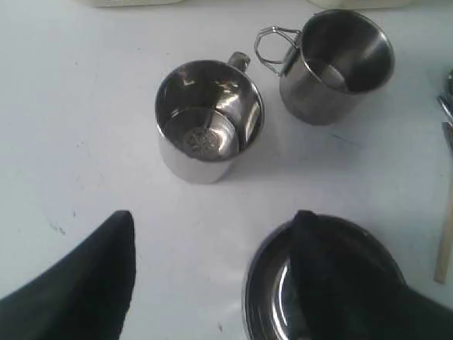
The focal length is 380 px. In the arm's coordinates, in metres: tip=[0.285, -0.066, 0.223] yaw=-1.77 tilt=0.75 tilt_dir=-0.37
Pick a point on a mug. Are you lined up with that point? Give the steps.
Mug: pixel (208, 118)
Spot straight below the gripper: (170, 270)
Error right in the picture: about 0.029 m
Error up in the picture: about 0.129 m
Picture right, in the arm's axes = (cos(yaw), sin(yaw)) = (cos(-1.77), sin(-1.77)) = (-0.198, -0.980)
Picture up, in the arm's axes = (-sin(yaw), cos(yaw)) = (0.980, -0.198)
Move = error right * picture right + error up * picture up = 0.029 * (-0.198, -0.980) + 0.129 * (0.980, -0.198) = (0.121, -0.054) m
Goal = tip + move = (0.285, -0.066) + (0.121, -0.054) = (0.406, -0.120) m
Distance to move = sqrt(0.121^2 + (-0.054)^2) = 0.133 m
Lined up (within 0.02 m)? 0.133 >= 0.02, so no
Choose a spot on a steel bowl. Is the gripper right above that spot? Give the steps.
Steel bowl: pixel (266, 285)
Spot straight below the gripper: (170, 270)
Error right in the picture: about 0.073 m
Error up in the picture: about -0.012 m
Picture right, in the arm's axes = (cos(yaw), sin(yaw)) = (cos(-1.77), sin(-1.77)) = (-0.198, -0.980)
Picture up, in the arm's axes = (-sin(yaw), cos(yaw)) = (0.980, -0.198)
Move = error right * picture right + error up * picture up = 0.073 * (-0.198, -0.980) + (-0.012) * (0.980, -0.198) = (-0.026, -0.069) m
Goal = tip + move = (0.285, -0.066) + (-0.026, -0.069) = (0.259, -0.135) m
Distance to move = sqrt((-0.026)^2 + (-0.069)^2) = 0.074 m
Lined up (within 0.02 m)? 0.074 >= 0.02, so no
